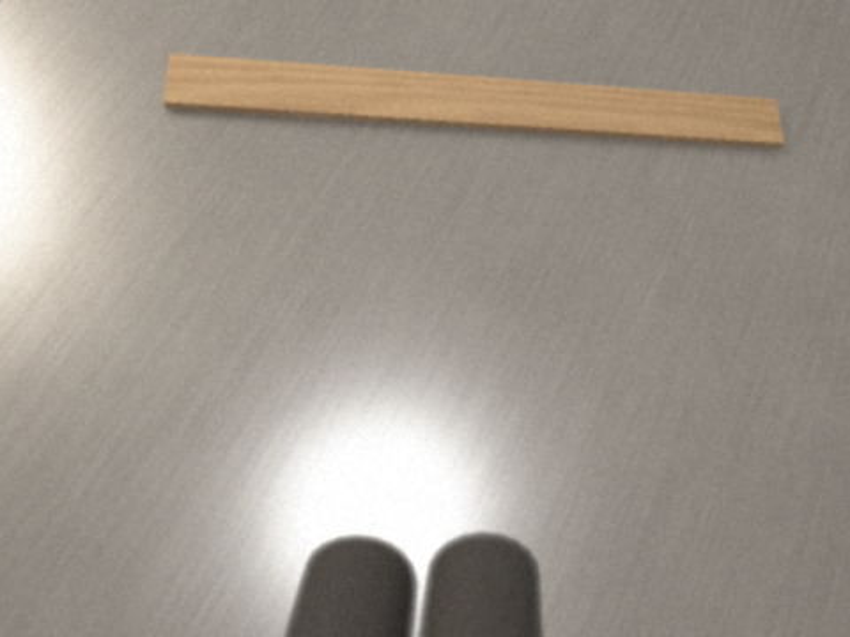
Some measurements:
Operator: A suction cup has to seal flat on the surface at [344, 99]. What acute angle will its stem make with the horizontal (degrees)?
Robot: 90
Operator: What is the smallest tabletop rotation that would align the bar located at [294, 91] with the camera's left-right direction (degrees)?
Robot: 0
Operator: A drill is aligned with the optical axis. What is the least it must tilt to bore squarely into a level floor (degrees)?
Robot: 23
